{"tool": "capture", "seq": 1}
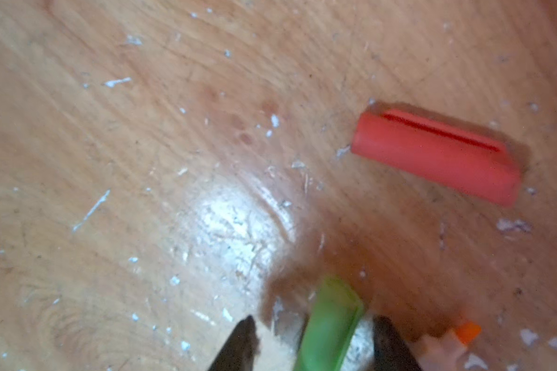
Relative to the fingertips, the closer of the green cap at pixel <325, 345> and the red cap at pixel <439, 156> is the green cap.
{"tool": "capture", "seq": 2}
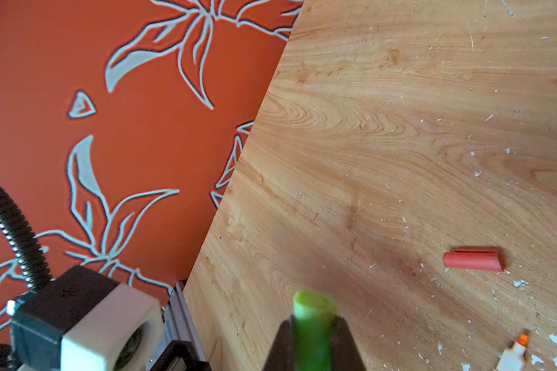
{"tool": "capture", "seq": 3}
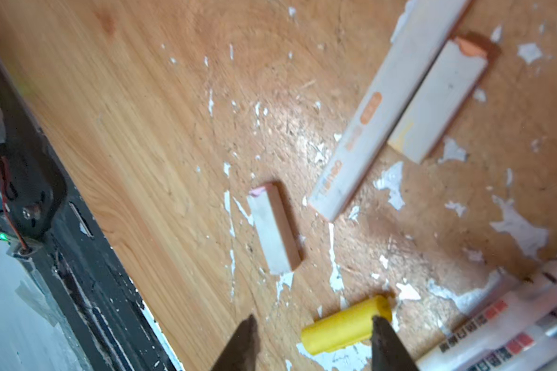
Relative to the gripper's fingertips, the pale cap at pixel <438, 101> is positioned 41 mm right, 57 mm up and 35 mm forward.
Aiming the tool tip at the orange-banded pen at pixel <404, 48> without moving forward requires 31 mm right and 71 mm up.
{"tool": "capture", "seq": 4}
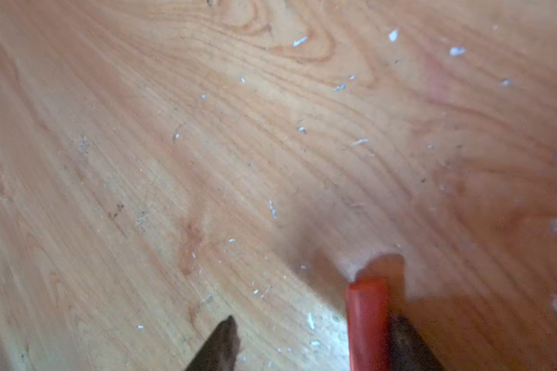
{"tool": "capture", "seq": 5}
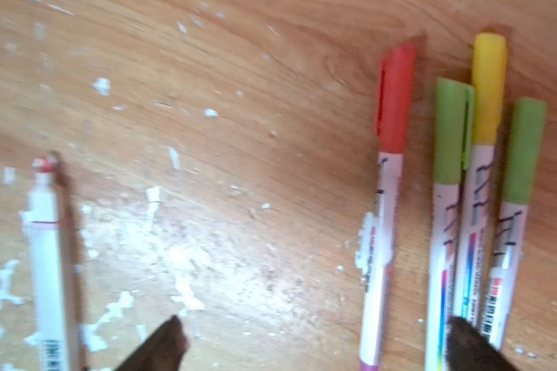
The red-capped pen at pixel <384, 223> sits 57 mm from the gripper's fingertips.
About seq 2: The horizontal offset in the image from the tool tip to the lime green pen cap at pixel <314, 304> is 1 mm right.
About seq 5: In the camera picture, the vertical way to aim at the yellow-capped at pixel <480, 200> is up.
